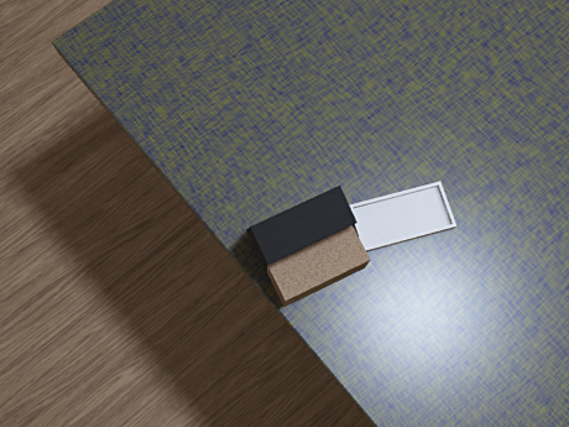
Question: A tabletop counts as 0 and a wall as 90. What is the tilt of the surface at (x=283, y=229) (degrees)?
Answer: 14 deg

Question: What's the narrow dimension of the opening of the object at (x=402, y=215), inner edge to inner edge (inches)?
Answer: 2 inches

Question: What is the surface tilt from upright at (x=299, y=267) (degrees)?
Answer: 90 deg

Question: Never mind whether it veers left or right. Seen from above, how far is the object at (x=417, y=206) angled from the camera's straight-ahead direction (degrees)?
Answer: 70 deg

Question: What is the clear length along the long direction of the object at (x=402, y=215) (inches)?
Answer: 5 inches

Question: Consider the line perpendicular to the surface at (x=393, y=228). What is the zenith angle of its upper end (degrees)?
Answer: 0 deg

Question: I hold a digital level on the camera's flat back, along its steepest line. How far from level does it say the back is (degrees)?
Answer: 17 deg

